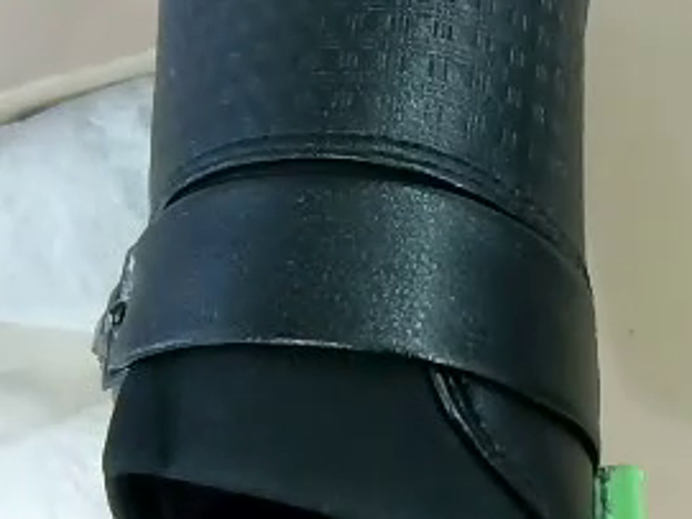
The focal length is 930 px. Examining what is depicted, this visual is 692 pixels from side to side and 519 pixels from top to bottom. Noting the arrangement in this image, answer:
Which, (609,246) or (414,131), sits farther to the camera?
(609,246)

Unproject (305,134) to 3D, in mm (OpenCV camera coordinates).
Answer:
(-5, -14, 107)

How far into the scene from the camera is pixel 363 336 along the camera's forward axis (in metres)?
0.096

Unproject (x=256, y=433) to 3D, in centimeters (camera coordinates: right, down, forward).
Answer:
(-0.9, 1.8, 9.4)

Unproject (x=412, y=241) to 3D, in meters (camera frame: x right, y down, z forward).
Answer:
(0.007, -0.002, 0.102)

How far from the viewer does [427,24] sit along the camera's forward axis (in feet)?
0.361

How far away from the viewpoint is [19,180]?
378 millimetres

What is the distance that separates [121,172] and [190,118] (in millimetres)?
260

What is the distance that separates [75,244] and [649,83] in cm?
24.6

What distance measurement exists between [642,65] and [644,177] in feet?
0.155

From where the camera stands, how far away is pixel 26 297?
15.27 inches

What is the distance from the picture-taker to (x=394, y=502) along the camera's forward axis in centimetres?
9.2

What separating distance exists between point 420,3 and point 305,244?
3.4cm

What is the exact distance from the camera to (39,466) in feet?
1.218

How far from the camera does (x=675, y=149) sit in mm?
364

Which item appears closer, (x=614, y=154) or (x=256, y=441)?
(x=256, y=441)

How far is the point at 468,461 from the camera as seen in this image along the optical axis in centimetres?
9.6

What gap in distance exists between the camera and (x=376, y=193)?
4.08 inches

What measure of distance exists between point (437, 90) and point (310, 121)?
0.051 ft

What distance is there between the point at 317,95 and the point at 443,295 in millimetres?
28
